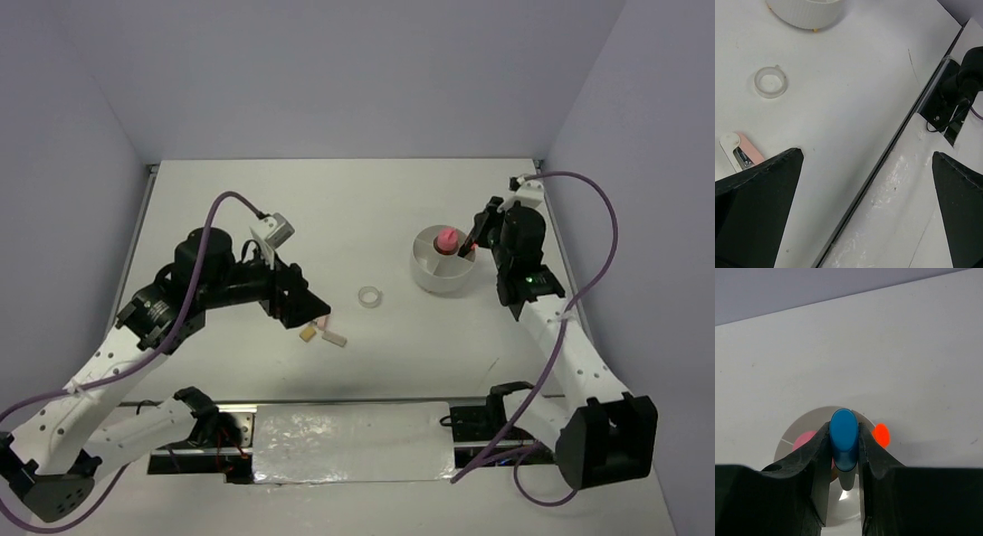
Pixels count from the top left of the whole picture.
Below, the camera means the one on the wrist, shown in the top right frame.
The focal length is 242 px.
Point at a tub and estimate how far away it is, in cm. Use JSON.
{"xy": [804, 7], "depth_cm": 39.3}
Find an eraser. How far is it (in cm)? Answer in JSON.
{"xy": [742, 153], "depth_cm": 35.2}
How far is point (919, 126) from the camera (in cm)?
53.1
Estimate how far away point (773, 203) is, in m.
0.111
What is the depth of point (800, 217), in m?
0.384
